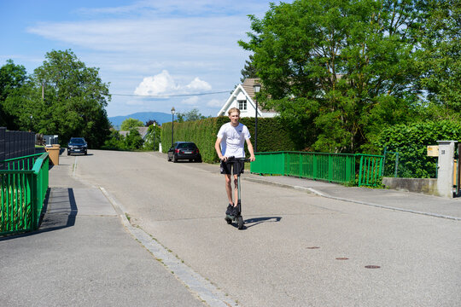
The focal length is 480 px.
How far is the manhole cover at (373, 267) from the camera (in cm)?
545.3
